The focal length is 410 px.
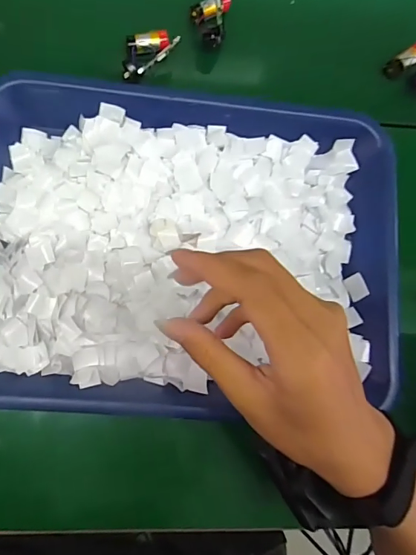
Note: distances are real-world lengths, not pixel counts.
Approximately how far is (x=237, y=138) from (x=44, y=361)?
238mm

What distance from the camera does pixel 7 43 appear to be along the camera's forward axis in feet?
1.249

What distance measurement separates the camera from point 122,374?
1.012ft

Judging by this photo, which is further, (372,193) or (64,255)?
(372,193)

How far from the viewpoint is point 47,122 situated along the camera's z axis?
0.331 meters

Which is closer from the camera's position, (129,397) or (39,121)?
(129,397)

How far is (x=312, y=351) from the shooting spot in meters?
0.193

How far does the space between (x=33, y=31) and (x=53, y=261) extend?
0.252 metres

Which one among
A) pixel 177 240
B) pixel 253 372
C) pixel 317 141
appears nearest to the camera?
pixel 253 372

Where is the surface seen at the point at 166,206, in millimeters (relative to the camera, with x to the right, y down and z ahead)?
(-35, -57, 332)

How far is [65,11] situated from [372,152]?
1.055 ft

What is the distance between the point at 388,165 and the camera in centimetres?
35.3

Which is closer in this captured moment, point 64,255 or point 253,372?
point 253,372

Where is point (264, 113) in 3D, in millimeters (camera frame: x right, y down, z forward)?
(45, -135, 343)

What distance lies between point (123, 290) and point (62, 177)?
4.07 inches

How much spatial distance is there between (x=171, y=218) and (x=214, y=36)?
167 mm

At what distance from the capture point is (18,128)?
327mm

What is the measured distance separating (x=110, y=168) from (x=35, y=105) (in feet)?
0.258

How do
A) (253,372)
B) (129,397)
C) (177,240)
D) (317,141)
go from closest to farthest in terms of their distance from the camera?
(253,372), (129,397), (177,240), (317,141)

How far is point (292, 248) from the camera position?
0.349 m

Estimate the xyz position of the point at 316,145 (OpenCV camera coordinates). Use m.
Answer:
(0.092, -0.114, 0.368)

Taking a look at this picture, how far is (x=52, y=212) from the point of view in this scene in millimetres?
313

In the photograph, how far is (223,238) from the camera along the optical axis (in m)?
0.334
